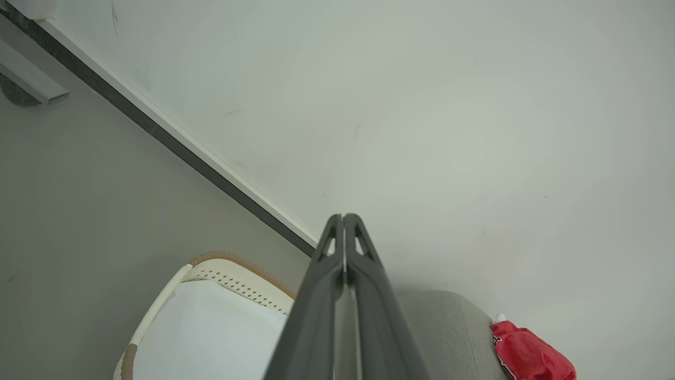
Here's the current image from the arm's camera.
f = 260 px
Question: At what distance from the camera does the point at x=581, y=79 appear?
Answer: Around 44.1 cm

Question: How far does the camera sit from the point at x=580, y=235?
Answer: Around 63.8 cm

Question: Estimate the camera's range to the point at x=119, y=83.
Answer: Around 52.3 cm

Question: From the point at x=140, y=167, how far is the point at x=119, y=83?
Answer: Around 18.0 cm

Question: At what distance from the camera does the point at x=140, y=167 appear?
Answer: Around 54.3 cm

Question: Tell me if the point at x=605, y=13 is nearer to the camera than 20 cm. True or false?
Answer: False

